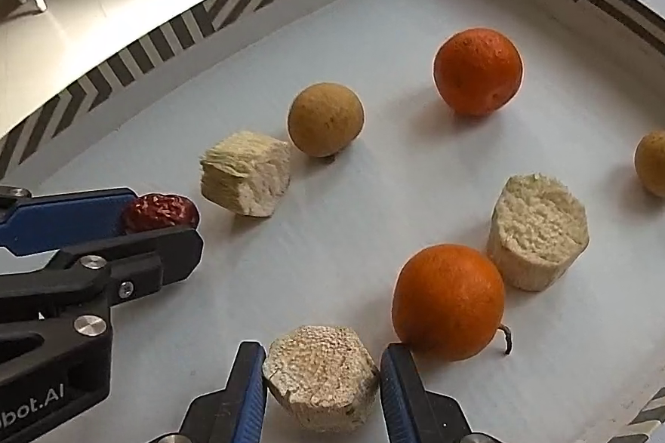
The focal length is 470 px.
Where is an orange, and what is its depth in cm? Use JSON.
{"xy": [476, 66], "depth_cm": 14.5}
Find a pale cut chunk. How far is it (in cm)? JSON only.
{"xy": [539, 223], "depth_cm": 12.5}
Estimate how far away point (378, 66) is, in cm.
19.0
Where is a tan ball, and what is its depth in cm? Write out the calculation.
Location: (325, 118)
Edges: (287, 120), (363, 120)
Span in the image = 363 - 287 = 76 px
Actual span ≈ 2.6 cm
Depth = focal length * actual span / span in the image = 470 * 2.6 / 76 = 16.1 cm
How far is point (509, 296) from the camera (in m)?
0.14
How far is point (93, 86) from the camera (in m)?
0.18
